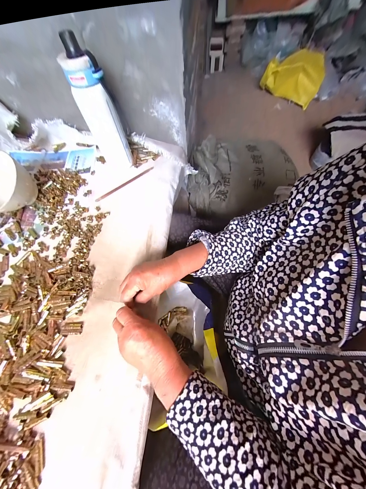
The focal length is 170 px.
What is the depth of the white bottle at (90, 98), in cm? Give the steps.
Edge pixels: (63, 30), (124, 166)
Physical span ≈ 33.4 cm
Span in pixels = √((124 − 63)² + (166 − 30)²) = 149 px
Depth = focal length × physical span ÷ span in pixels = 170 × 33.4 ÷ 149 = 38.1 cm
